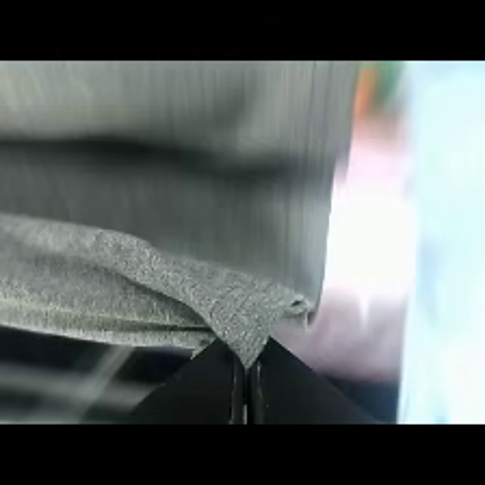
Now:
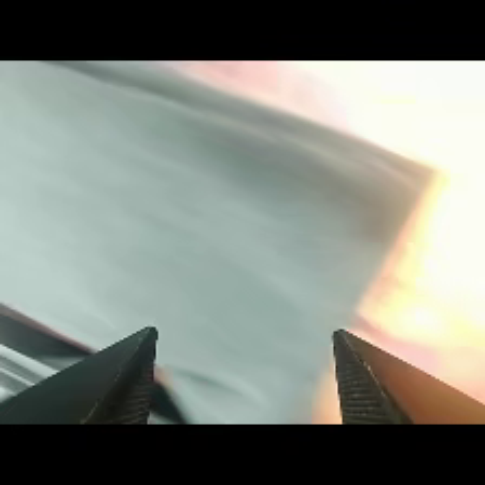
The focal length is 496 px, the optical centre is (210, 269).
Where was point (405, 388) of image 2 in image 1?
on the gripper
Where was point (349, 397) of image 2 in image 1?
on the gripper
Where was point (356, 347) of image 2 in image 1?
on the gripper
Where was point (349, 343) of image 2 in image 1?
on the gripper
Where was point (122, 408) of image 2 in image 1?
on the gripper
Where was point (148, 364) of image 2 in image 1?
on the gripper
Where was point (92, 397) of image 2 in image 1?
on the gripper
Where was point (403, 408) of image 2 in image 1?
on the gripper
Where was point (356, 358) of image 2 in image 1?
on the gripper
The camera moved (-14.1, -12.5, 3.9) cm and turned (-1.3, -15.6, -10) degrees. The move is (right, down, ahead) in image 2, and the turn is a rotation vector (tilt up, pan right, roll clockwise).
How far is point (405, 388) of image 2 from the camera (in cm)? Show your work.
Match in image 1: it moves with the camera, so can't triangulate
Depth by eye ≈ 11.9 cm
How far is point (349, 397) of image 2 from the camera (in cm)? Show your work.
Match in image 1: it moves with the camera, so can't triangulate
Depth by eye ≈ 15.7 cm
